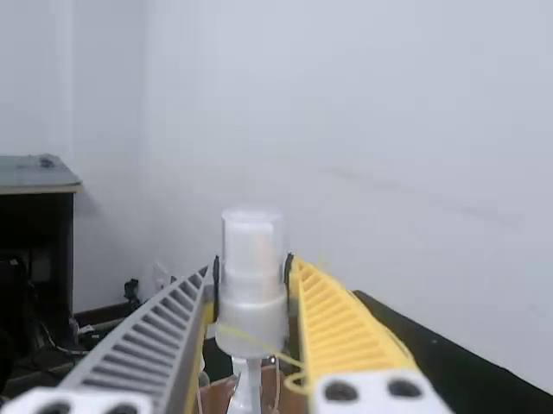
the spot at [149, 102] camera range ... 1.62 meters
distance from camera to the spot at [203, 42] ... 1.27 meters
the spot at [125, 208] depth from viewpoint ... 1.79 meters
